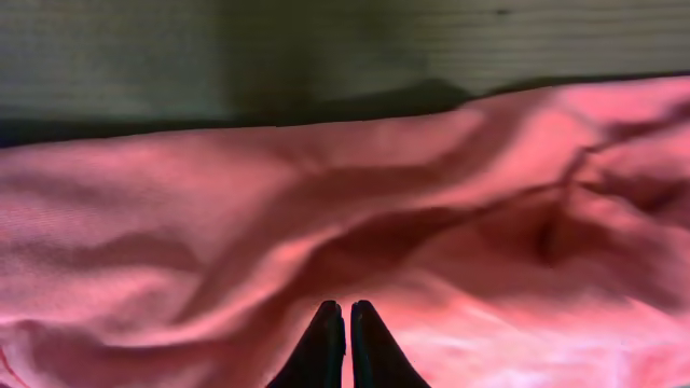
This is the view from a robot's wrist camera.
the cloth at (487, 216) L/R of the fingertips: Right.
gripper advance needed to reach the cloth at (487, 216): 64 mm.
